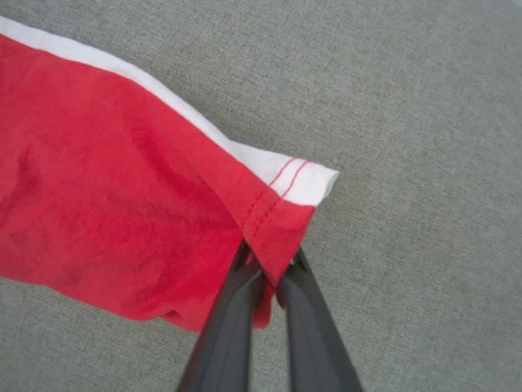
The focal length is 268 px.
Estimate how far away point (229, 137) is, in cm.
16.7
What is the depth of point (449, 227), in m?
0.18
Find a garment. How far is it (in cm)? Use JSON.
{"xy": [86, 184], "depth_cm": 15.4}
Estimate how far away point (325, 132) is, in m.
0.17
